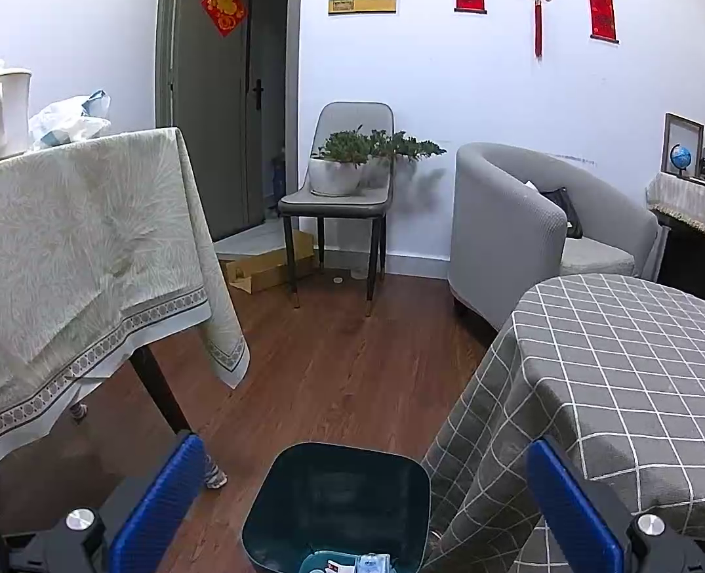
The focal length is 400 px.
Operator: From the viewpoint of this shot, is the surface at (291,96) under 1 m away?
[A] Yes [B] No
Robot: B
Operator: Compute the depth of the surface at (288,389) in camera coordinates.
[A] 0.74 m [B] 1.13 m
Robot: B
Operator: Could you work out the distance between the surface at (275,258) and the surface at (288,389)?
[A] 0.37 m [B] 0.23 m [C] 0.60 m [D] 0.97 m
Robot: D
